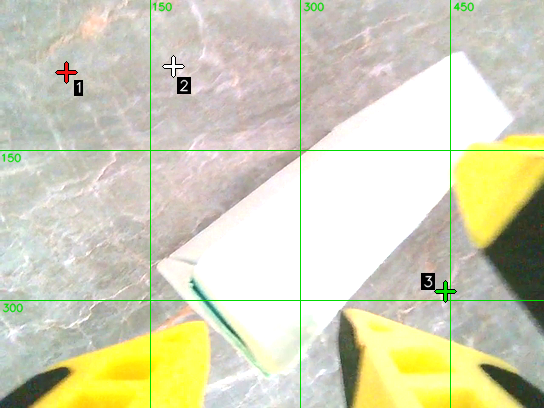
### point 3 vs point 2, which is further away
point 3

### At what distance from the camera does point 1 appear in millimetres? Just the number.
177

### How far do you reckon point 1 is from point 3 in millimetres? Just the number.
307

